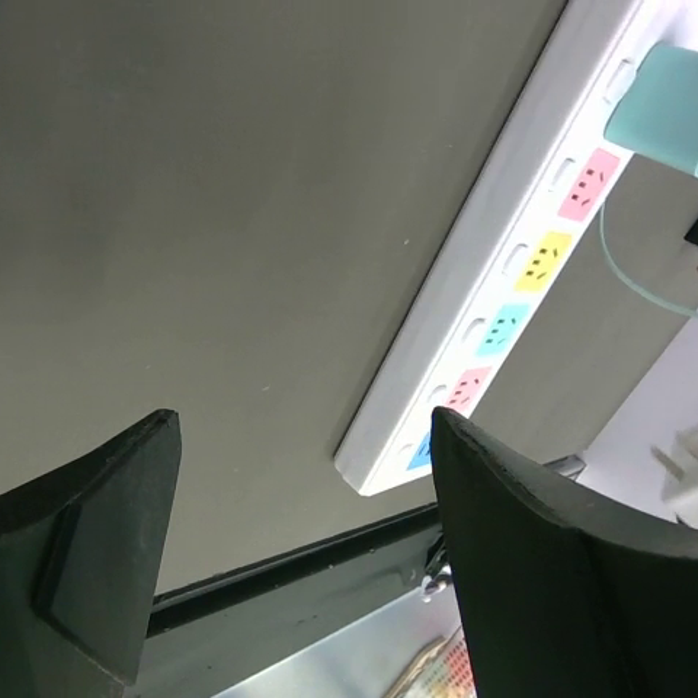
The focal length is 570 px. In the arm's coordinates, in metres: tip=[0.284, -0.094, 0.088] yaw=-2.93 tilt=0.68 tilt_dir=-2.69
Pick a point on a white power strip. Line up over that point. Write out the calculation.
White power strip: pixel (551, 167)
Going straight down, the gripper lands at: (168, 291)
Offset right in the image ≈ 0.167 m
Offset up in the image ≈ 0.010 m
Image right, in the arm's axes = (cos(yaw), sin(yaw)) = (cos(-2.93), sin(-2.93)) = (-0.978, -0.210)
Image up, in the arm's axes = (-sin(yaw), cos(yaw)) = (0.210, -0.978)
Move = offset right * image right + offset up * image up = 0.167 * (-0.978, -0.210) + 0.010 * (0.210, -0.978) = (-0.161, -0.045) m
Goal = tip + move = (0.284, -0.094) + (-0.161, -0.045) = (0.123, -0.139) m
Length of the move = sqrt((-0.161)^2 + (-0.045)^2) = 0.167 m
Lined up before moving (within 0.02 m)? 0.167 >= 0.02, so no
